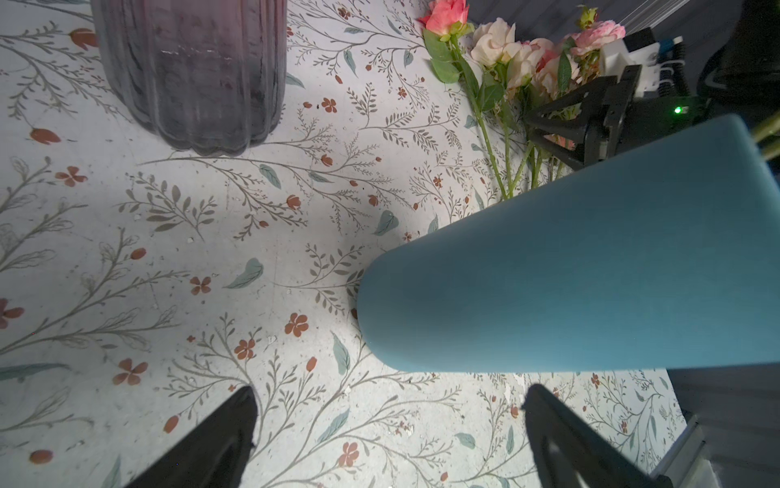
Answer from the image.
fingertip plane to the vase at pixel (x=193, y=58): 9.9 centimetres
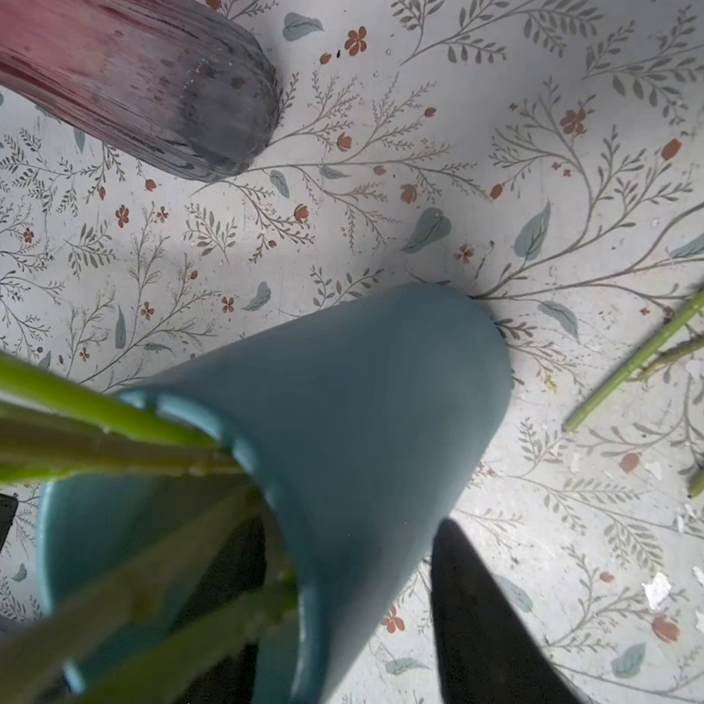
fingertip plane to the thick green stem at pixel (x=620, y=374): 13.0 centimetres
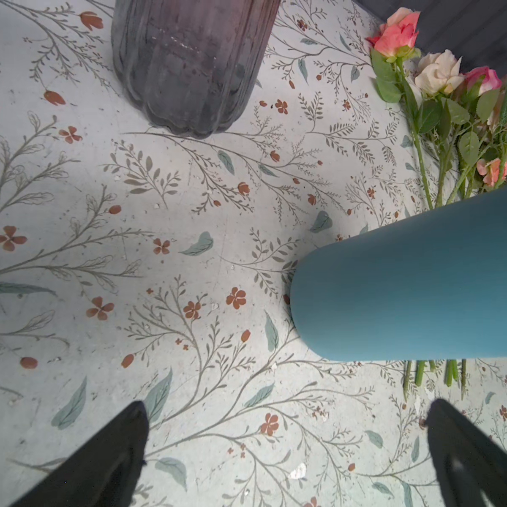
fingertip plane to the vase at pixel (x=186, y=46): 13.9 centimetres
